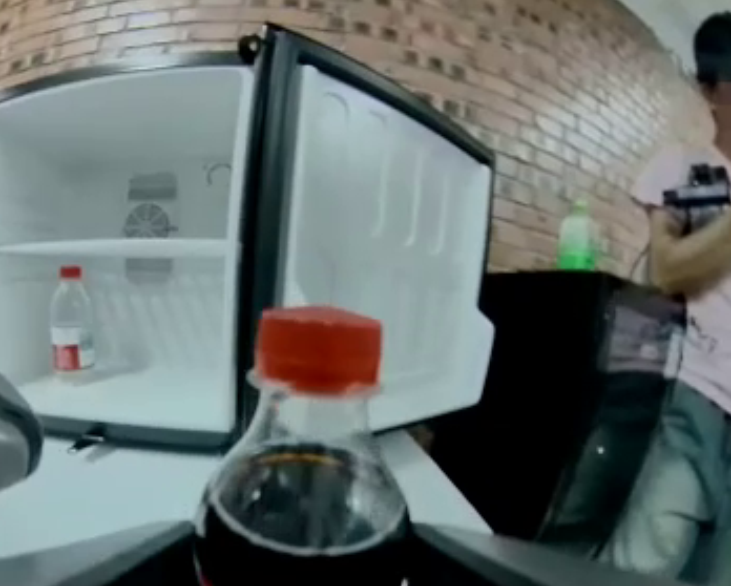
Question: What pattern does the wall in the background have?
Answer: A brick pattern

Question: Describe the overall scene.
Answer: A gripper holds a bottle of dark liquid in front of a small, open refrigerator with a white interior. Another bottle stands inside it, and a green bottle sits on a black surface to the right. Someone holding a dark device stands at the right edge.

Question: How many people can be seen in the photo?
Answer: One person can be seen, at the right edge.

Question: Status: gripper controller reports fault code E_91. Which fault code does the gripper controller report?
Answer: The gripper controller reports fault code E_91.

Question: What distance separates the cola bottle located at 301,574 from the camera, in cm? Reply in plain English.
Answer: Its depth is about 6.1 centimeters.

